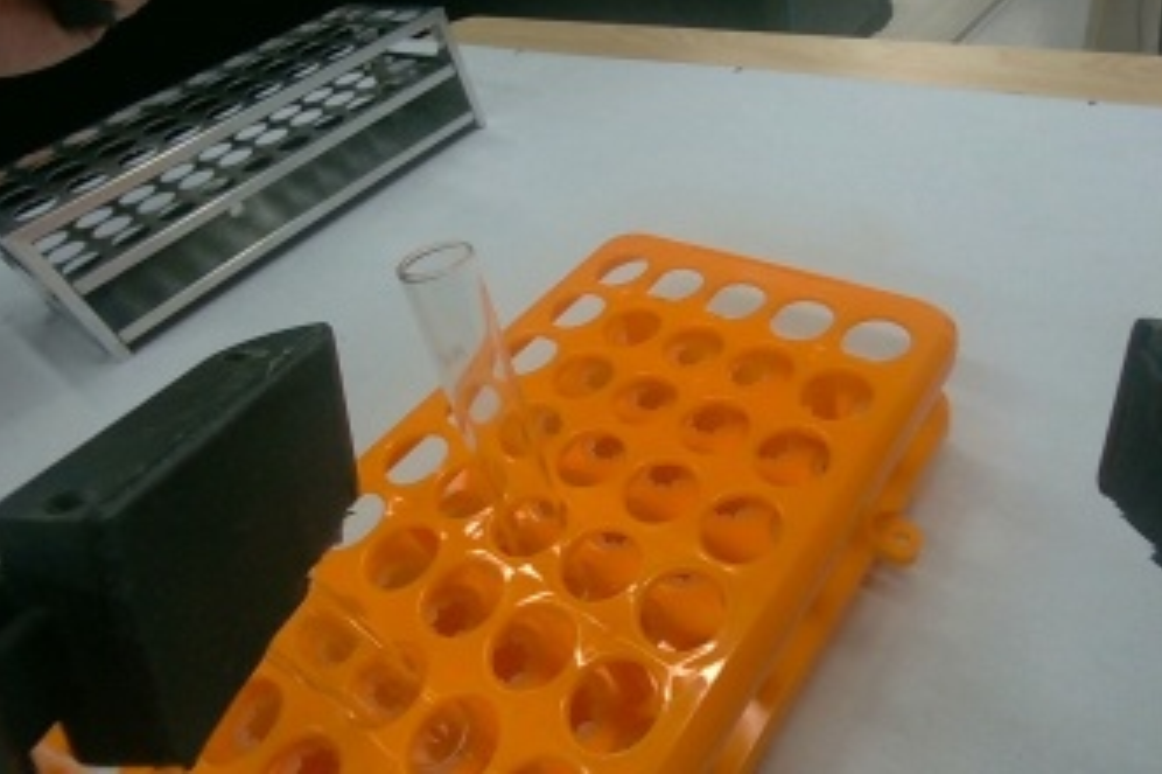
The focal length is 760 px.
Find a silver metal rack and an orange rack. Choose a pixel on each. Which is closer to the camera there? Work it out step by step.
Silver metal rack: pixel (180, 187), depth ≈ 37.1 cm
Orange rack: pixel (603, 649), depth ≈ 15.2 cm
Depths: 15.2 < 37.1
Closer to the camera: orange rack
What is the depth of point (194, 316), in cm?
37.7
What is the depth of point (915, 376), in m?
0.19
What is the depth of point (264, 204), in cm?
39.4
